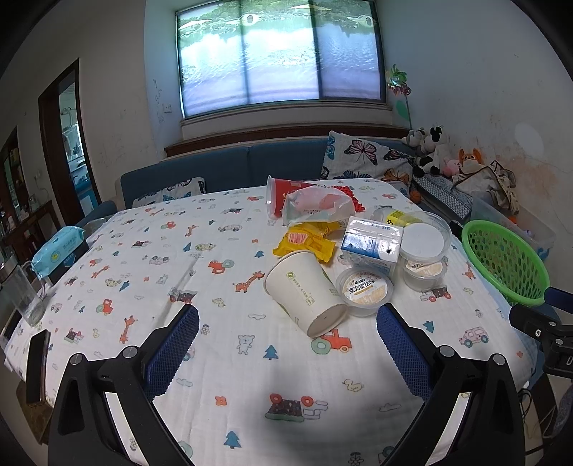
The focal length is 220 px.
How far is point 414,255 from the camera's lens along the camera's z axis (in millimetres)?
272

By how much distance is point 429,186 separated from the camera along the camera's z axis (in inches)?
44.31

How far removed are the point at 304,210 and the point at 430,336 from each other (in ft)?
0.93

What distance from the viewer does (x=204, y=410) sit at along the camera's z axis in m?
0.16

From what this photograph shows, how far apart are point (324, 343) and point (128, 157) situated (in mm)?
1929

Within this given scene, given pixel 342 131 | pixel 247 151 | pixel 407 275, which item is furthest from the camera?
pixel 342 131

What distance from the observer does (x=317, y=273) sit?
240 millimetres

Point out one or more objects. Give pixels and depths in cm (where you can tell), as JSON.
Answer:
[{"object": "red cup", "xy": [285, 190]}, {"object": "small tub", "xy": [365, 291], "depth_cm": 25.5}, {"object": "table", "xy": [150, 251], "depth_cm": 41.9}, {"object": "milk box", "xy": [370, 243], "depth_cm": 22.2}, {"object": "glass", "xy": [19, 295]}, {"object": "clear bag", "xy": [316, 208]}]

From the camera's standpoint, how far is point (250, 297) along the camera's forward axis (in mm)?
293

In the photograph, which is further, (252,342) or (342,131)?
(342,131)

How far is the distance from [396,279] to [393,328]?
23.2cm

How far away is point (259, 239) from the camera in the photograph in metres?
0.41

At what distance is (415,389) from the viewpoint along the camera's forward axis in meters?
0.06

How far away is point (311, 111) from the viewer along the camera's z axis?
5.814 feet

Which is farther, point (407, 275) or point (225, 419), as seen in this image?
point (407, 275)

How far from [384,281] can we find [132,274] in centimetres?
43.8

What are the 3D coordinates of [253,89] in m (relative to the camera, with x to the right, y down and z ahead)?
(-0.307, -1.473, 1.712)

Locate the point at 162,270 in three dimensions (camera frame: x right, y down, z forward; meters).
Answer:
(-0.228, 0.048, 0.361)
